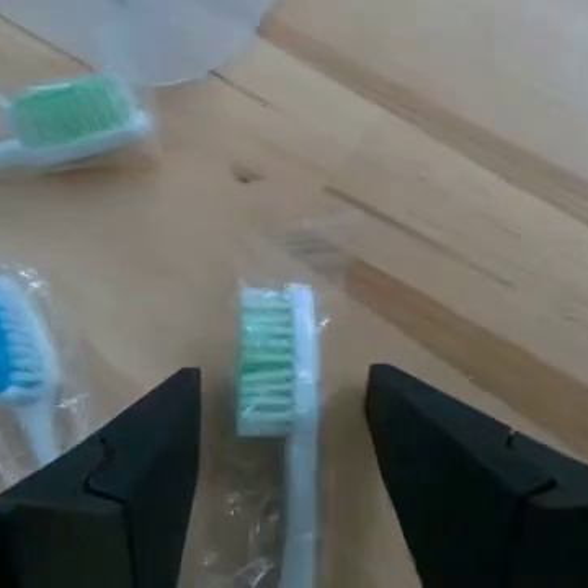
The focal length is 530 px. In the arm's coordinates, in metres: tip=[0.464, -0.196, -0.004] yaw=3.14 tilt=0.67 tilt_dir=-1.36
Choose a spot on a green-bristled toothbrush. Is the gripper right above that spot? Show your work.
Green-bristled toothbrush: at (276, 363)
Where the gripper would land: (294, 383)
Offset right in the image ≈ -0.002 m
Offset up in the image ≈ 0.002 m
Image right, in the arm's axes = (cos(yaw), sin(yaw)) = (cos(3.14), sin(3.14)) = (-1.000, 0.002)
Image up, in the arm's axes = (-sin(yaw), cos(yaw)) = (-0.002, -1.000)
Move = offset right × image right + offset up × image up = -0.002 × (-1.000, 0.002) + 0.002 × (-0.002, -1.000) = (0.002, -0.002) m
Target = tip + move = (0.464, -0.196) + (0.002, -0.002) = (0.466, -0.198) m
Length of the move = √(0.002² + (-0.002)²) = 0.003 m
Lined up (within 0.02 m)? 0.003 < 0.02, so yes
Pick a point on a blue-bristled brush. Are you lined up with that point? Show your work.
Blue-bristled brush: at (8, 347)
Where the gripper would land: (294, 383)
Offset right in the image ≈ -0.056 m
Offset up in the image ≈ 0.007 m
Image right, in the arm's axes = (cos(yaw), sin(yaw)) = (cos(3.14), sin(3.14)) = (-1.000, 0.002)
Image up, in the arm's axes = (-sin(yaw), cos(yaw)) = (-0.002, -1.000)
Move = offset right × image right + offset up × image up = -0.056 × (-1.000, 0.002) + 0.007 × (-0.002, -1.000) = (0.056, -0.007) m
Target = tip + move = (0.464, -0.196) + (0.056, -0.007) = (0.520, -0.203) m
Length of the move = √(0.056² + (-0.007)²) = 0.056 m
Lined up (within 0.02 m)? 0.056 ≥ 0.02, so no
